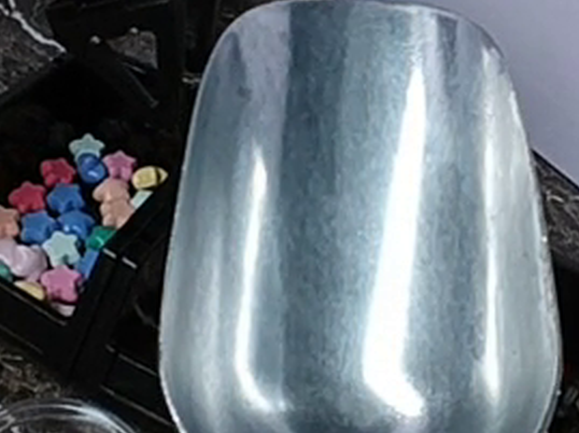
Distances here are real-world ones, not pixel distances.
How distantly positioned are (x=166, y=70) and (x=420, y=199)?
0.813 feet

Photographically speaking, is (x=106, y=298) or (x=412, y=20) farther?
(x=106, y=298)

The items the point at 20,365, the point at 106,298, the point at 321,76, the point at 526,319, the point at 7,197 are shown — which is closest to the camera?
the point at 526,319

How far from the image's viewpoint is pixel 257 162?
13.6 centimetres

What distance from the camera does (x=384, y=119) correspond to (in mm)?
141

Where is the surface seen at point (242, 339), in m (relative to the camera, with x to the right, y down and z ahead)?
(-0.008, 0.020, 0.120)

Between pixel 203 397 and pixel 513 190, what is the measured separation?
65 millimetres

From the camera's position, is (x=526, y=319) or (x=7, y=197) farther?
(x=7, y=197)

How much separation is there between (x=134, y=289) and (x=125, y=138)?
0.572 ft

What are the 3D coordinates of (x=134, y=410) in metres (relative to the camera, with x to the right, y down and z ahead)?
(-0.070, 0.087, 0.320)

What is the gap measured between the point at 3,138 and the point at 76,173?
67mm

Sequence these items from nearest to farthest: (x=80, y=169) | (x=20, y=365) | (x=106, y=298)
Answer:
(x=106, y=298)
(x=20, y=365)
(x=80, y=169)

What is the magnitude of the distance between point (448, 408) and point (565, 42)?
0.56 m

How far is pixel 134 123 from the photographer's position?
47.6cm

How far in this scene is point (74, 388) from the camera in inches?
13.10

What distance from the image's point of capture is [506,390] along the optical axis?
4.33 inches

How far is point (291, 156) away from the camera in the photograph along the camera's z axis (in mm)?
138

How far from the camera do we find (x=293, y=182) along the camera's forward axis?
0.446 feet

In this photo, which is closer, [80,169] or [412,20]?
[412,20]

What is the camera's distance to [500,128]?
0.14 metres

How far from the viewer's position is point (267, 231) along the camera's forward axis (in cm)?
13.1

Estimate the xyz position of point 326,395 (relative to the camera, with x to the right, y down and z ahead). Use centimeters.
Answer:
(0.6, 2.9, 11.8)
